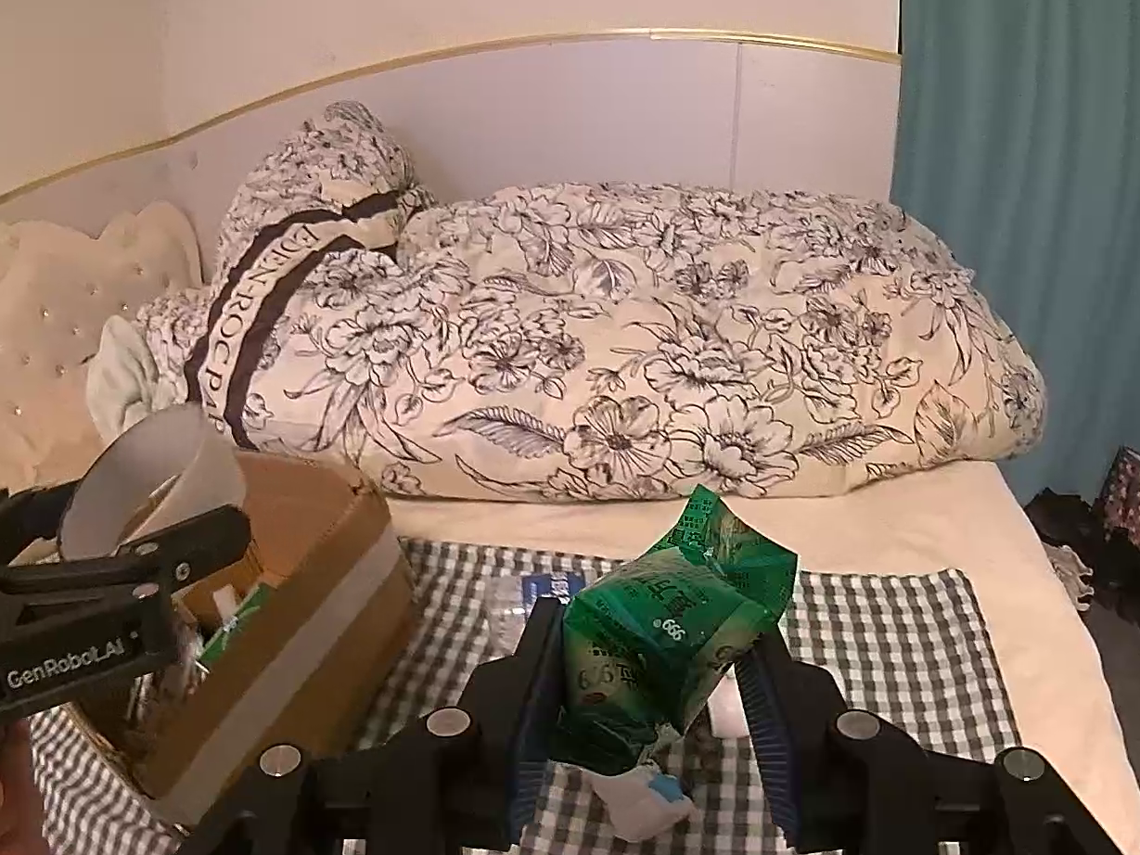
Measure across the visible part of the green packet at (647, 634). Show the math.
Physical span ≈ 3.0 cm
Edges: (588, 585), (713, 688)
Apparent span = sqrt((713 - 588)^2 + (688 - 585)^2) = 162 px
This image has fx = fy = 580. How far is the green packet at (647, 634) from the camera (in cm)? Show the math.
Distance from the camera = focal length * physical span / apparent span = 580 * 3.0 / 162 = 10.7 cm
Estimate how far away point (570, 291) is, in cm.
68.4
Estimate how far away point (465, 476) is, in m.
0.57
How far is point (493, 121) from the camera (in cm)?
105.8
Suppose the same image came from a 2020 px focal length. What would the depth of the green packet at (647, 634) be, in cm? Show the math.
Distance from the camera = focal length * physical span / apparent span = 2020 * 3.0 / 162 = 37.4 cm
